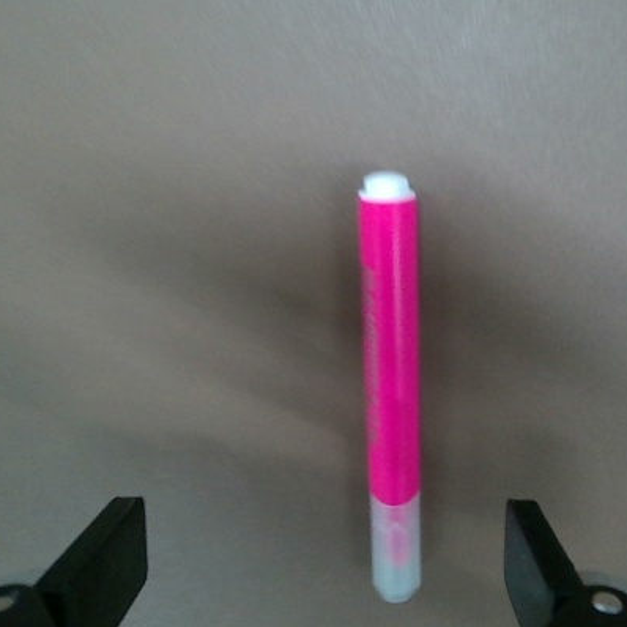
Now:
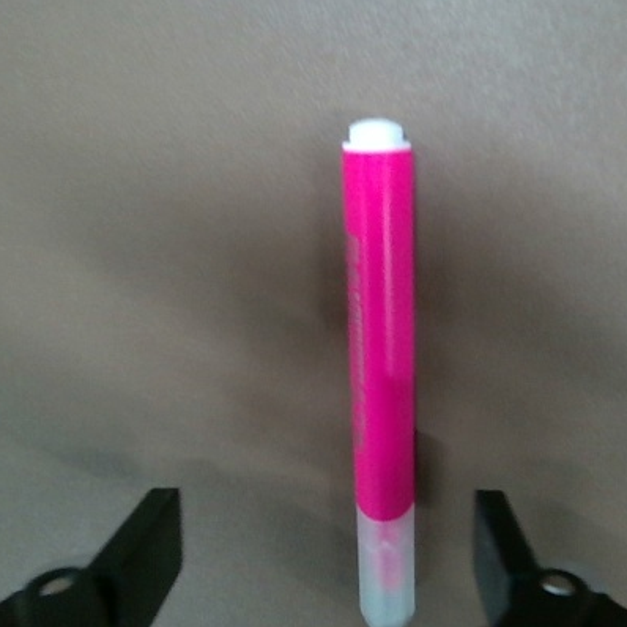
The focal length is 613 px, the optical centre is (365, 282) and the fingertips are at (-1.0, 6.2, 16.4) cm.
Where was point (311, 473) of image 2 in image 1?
[317, 449]
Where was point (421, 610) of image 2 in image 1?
[425, 578]
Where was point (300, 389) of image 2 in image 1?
[311, 377]
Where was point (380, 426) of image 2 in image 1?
[393, 427]
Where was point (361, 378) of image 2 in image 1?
[375, 386]
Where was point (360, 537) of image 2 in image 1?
[373, 520]
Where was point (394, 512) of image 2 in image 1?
[405, 498]
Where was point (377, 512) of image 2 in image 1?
[389, 499]
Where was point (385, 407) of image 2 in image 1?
[397, 411]
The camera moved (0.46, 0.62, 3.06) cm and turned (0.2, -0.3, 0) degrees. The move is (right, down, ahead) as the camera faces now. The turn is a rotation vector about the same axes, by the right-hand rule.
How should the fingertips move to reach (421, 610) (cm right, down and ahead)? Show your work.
In image 1: (425, 578)
Lens distortion: small
With the camera's turn undone = (425, 578) rotated by (-0.2, 0.3, 0) degrees = (428, 581)
Shift in y = 581 - 610 = -29 px
Pixels from centre = 581 - 282 = 299 px
Depth = (focal length × move down - pixels from centre × move ahead) / shift = (613 × 0.62 - 299 × 3.06) / (-29) = (380.06 - 914.94) / (-29) = -534.88 / (-29) = 18.4 cm
Right of the camera = (x - centre x) × depth / focal length = (421 - 365) × 18.4 / 613 = 1.7 cm
Down from the camera = (y - centre y) × depth / focal length = (610 - 282) × 18.4 / 613 = 9.8 cm
Offset = (right, down, depth) - fingertips = (1.7, 9.8, 18.4) - (-1.0, 6.2, 16.4) = (2.7, 3.6, 2.0) cm
Would closing now pinch that exact spot? no
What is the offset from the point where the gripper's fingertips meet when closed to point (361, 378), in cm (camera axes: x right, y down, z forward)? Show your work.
In image 1: (375, 386)
Lens distortion: small
With the camera's turn undone = (375, 386) rotated by (-0.2, 0.3, 0) degrees = (378, 388)
Shift in x = 378 - 361 = 17 px
Pixels from centre = 378 - 365 = 13 px
Depth = (focal length × move right - pixels from centre × move ahead) / shift = (613 × 0.46 - 13 × 3.06) / 17 = (281.98 - 39.78) / 17 = 242.2 / 17 = 14.2 cm
Right of the camera = (x - centre x) × depth / focal length = (361 - 365) × 14.2 / 613 = -0.1 cm
Down from the camera = (y - centre y) × depth / focal length = (378 - 282) × 14.2 / 613 = 2.2 cm
Offset = (right, down, depth) - fingertips = (-0.1, 2.2, 14.2) - (-1.0, 6.2, 16.4) = (0.9, -4.0, -2.2) cm
Would closing now pinch that exact spot? no
